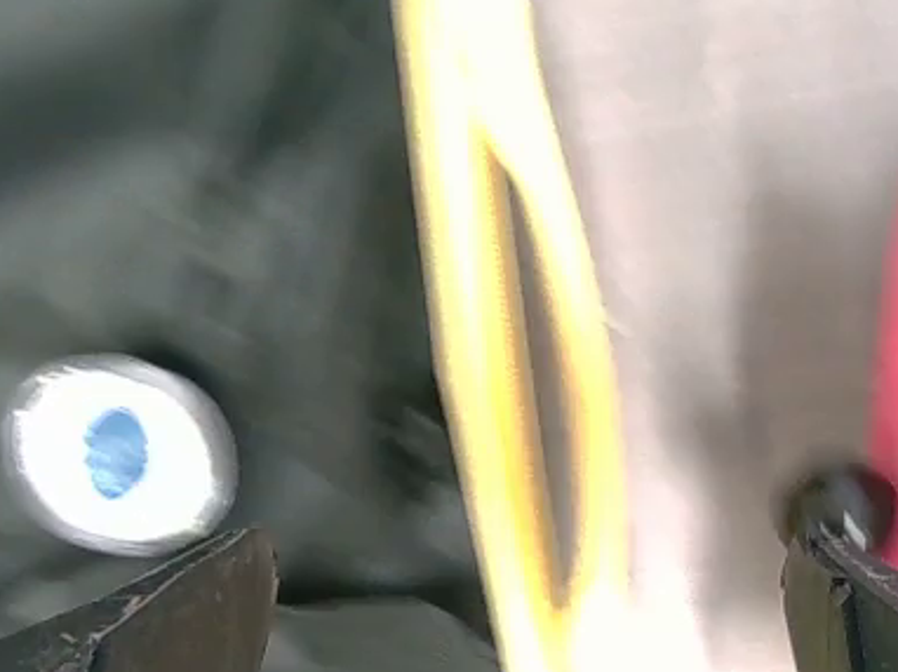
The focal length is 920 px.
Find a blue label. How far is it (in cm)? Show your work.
Pixel: (116, 438)
Edge pixels: (116, 410), (116, 499)
Size in the image = 499 - 410 = 89 px
Real size ≈ 2.9 cm
Distance from the camera = focal length · real size / size in the image = 920 · 2.9 / 89 = 30.0 cm
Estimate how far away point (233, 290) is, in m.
0.29
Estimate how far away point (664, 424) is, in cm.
31.6
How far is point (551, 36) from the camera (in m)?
0.30
